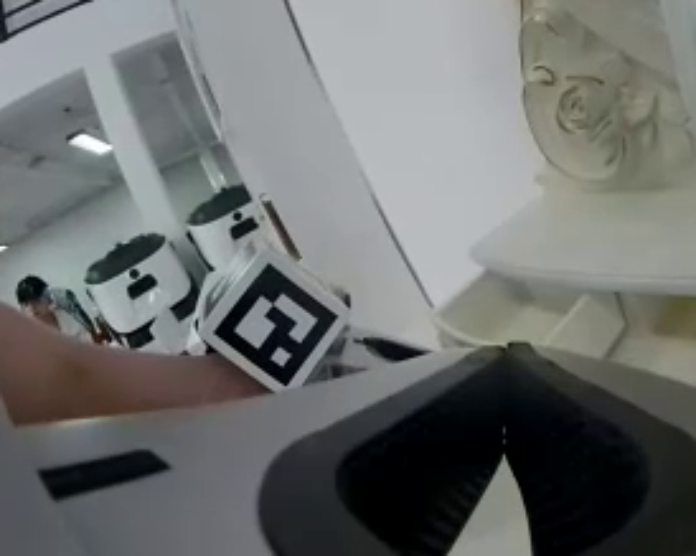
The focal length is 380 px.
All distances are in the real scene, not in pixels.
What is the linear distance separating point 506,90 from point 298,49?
2.388 feet

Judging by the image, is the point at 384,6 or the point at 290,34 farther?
the point at 290,34

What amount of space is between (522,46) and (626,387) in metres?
0.345

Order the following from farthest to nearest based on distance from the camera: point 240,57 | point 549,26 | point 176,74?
point 176,74 > point 240,57 > point 549,26

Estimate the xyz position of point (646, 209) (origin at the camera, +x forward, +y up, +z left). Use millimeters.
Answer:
(252, 45, -243)

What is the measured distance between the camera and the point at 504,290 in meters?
0.377

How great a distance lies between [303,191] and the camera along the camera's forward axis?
1016 millimetres

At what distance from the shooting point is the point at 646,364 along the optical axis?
0.820ft

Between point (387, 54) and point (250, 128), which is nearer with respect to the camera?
point (387, 54)

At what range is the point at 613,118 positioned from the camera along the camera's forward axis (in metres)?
0.246

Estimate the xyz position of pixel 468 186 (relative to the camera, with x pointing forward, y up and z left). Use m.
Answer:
(0.614, 0.149, -0.197)

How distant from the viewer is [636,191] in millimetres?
280

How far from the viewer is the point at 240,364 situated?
23.9 cm

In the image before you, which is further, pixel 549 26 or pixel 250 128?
pixel 250 128

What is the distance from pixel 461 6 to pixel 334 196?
0.688 metres

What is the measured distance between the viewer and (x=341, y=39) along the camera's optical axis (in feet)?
2.396

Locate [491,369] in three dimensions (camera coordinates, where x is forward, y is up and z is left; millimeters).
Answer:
(107, -27, -38)

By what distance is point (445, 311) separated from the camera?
0.363m

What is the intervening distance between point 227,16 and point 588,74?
951mm

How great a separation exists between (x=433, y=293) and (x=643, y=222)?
0.876 m

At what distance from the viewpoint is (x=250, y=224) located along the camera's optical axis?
2285 mm

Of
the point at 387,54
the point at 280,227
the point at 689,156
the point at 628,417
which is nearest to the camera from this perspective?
the point at 628,417
